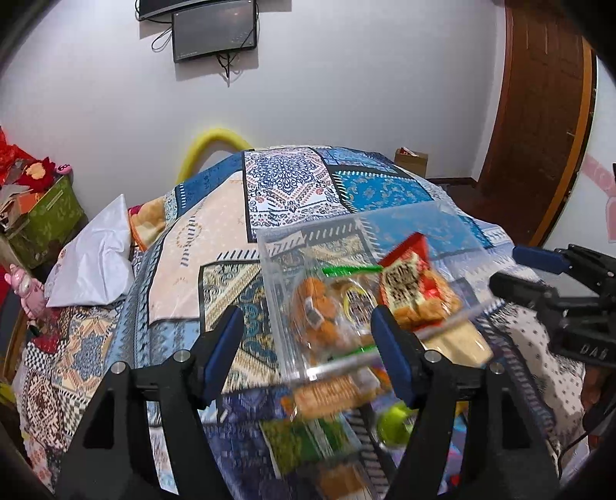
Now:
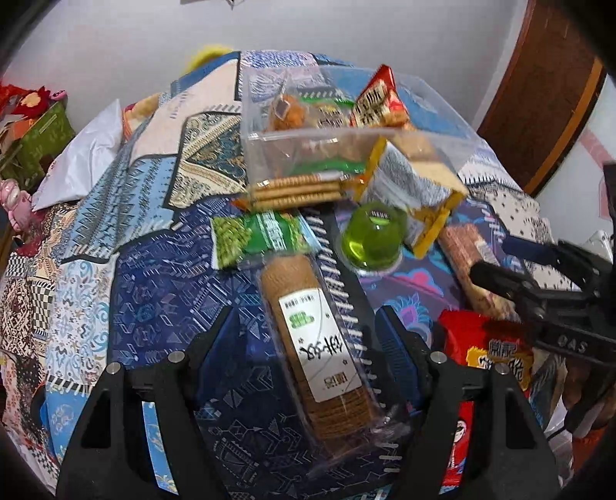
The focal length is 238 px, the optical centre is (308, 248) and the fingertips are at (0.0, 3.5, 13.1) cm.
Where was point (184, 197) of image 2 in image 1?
[223, 385]
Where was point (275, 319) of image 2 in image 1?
out of view
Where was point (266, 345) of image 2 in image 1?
out of view
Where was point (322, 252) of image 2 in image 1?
[364, 450]
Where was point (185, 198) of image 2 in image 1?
[224, 386]
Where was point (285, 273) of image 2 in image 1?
[336, 483]
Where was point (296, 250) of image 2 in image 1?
[342, 454]
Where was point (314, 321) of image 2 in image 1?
out of view
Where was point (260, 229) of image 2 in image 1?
[308, 437]
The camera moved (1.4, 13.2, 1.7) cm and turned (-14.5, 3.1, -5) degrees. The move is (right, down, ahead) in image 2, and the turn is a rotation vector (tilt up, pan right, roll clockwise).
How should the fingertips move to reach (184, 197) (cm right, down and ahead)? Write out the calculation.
Same point in image 1: (223, 385)
Lens distortion: too large to triangulate
Depth by eye ≈ 22.2 cm
Right of the camera ≈ -13.2 cm
Down from the camera ≈ -5.3 cm
From the fingertips = (right, down, depth) - fingertips = (-13.2, -5.3, 22.2) - (0.0, 3.5, 13.1) = (-13.2, -8.8, 9.1) cm
Would closing now pinch that exact spot? no
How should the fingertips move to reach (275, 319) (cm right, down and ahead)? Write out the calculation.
Same point in image 1: out of view, so can't triangulate
Depth by eye ≈ 12.4 cm
Right of the camera ≈ -1.8 cm
Down from the camera ≈ 3.9 cm
From the fingertips = (right, down, depth) - fingertips = (-1.8, 3.9, 12.4) - (0.0, 3.5, 13.1) = (-1.8, 0.4, -0.7) cm
Would closing now pinch that exact spot? yes
